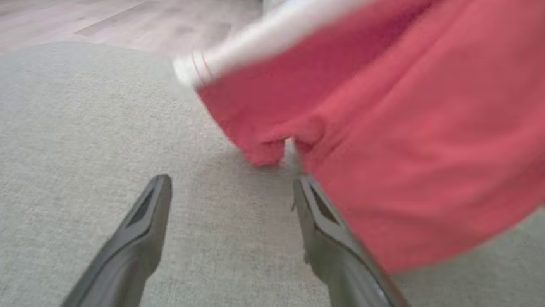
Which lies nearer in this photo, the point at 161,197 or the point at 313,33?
the point at 161,197

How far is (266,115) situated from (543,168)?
138 mm

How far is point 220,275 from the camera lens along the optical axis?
164mm

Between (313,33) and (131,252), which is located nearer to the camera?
(131,252)

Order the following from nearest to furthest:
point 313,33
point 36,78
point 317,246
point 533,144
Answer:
point 317,246, point 533,144, point 313,33, point 36,78

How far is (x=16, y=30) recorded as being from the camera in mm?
1321

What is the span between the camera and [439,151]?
0.158 metres

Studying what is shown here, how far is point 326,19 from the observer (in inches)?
6.66

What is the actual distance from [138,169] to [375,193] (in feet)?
0.502

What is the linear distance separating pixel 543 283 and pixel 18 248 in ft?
1.054

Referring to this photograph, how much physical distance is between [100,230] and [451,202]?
0.183m

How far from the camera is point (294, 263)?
0.594 feet

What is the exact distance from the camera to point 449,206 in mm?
155

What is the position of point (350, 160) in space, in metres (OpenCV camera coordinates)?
(0.044, 0.004, 0.182)

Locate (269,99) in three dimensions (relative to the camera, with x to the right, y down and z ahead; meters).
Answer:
(-0.002, -0.033, 0.195)

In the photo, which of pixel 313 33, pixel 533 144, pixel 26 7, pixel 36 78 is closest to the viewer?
pixel 533 144

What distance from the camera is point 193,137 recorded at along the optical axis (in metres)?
0.253

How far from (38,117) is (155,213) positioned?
8.84 inches

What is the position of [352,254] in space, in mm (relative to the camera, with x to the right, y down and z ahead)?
(19, 24, 77)

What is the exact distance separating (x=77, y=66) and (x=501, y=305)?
17.00 inches

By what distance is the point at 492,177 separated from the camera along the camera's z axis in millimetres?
147

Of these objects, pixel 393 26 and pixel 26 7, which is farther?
pixel 26 7

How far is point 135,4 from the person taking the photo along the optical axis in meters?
2.188
